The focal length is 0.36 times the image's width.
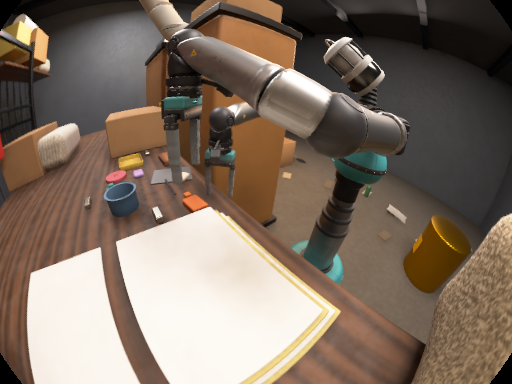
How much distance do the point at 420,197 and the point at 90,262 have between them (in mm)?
4291

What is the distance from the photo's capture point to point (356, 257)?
4.542 feet

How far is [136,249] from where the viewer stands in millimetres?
310

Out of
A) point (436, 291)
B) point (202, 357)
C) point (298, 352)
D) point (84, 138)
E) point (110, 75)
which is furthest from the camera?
point (110, 75)

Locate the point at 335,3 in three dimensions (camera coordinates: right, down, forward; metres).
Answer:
(1.391, -3.299, 1.722)

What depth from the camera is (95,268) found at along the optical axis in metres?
0.26

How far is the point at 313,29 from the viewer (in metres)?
3.24

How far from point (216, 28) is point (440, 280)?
7.781ft

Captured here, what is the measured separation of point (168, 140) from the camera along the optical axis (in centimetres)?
25.8

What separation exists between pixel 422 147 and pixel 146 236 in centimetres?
465.7

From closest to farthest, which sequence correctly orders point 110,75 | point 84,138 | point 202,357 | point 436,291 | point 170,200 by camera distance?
point 202,357 < point 170,200 < point 436,291 < point 84,138 < point 110,75

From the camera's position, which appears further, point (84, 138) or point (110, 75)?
point (110, 75)

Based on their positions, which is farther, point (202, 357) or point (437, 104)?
point (437, 104)

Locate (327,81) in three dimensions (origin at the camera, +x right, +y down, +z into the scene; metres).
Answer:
(1.901, -2.938, 3.972)

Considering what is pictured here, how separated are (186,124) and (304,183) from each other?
182.4cm

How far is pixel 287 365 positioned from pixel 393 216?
2.54 meters

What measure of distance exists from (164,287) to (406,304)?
168.7 centimetres

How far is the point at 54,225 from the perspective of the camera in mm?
321

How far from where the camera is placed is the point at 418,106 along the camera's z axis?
2.48 m

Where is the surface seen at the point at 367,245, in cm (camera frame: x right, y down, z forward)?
(109.9, 52.8, 151.2)

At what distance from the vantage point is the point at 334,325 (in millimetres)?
242

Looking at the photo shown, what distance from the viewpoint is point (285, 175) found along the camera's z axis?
264.9 centimetres

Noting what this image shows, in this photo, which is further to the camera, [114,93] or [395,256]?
[114,93]
